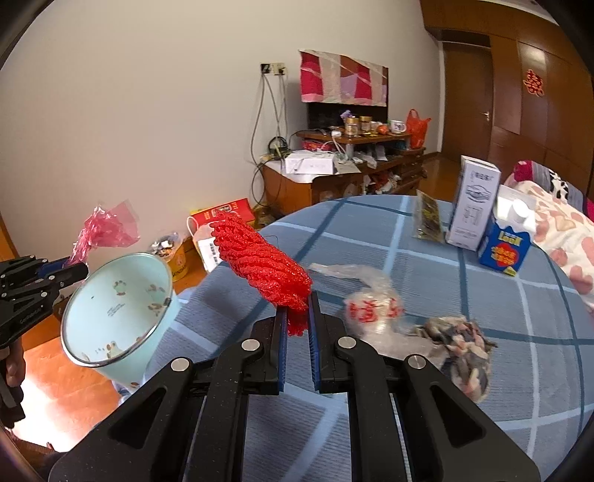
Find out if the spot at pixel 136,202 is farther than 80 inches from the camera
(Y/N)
N.
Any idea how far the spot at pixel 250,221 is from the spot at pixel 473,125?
Approx. 143.8 inches.
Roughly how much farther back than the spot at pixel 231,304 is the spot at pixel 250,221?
Approx. 40.4 inches.
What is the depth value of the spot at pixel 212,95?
Approx. 41.5 inches.
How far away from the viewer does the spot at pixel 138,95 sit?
Approx. 31.5 inches.
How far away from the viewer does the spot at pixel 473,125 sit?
Approx. 93.7 inches.
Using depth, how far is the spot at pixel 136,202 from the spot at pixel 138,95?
Approx. 24.1 inches.
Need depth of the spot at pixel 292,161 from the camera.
Approx. 43.5 inches.
